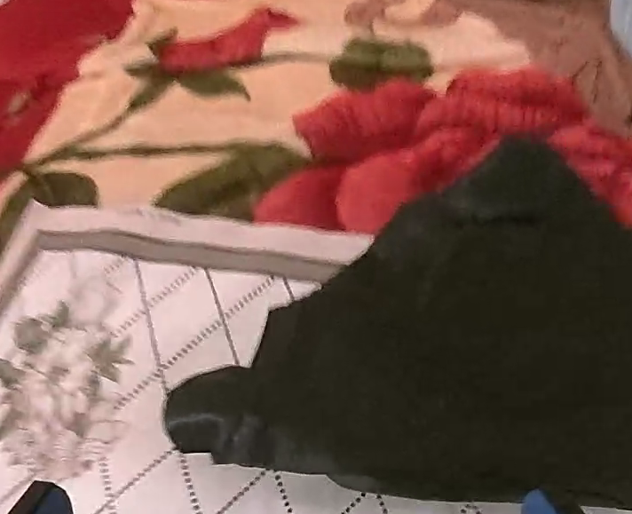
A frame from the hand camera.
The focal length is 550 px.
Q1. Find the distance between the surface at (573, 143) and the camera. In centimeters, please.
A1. 50.3 centimeters

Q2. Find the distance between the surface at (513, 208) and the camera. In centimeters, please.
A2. 34.0 centimeters

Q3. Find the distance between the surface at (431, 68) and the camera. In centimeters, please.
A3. 59.8 centimeters

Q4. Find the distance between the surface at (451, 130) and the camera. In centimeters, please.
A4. 53.3 centimeters

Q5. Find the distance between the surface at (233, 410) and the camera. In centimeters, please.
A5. 29.0 centimeters

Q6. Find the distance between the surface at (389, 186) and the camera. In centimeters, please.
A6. 49.1 centimeters

